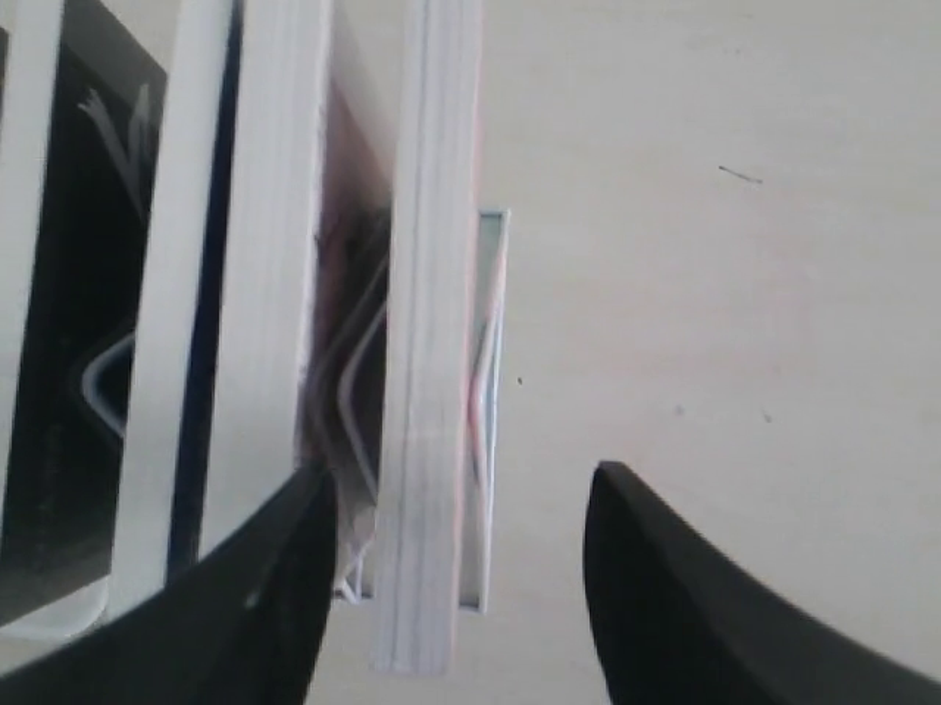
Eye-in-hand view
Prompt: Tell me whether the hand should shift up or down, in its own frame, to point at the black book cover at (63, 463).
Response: down

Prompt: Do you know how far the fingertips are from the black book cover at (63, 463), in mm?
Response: 111

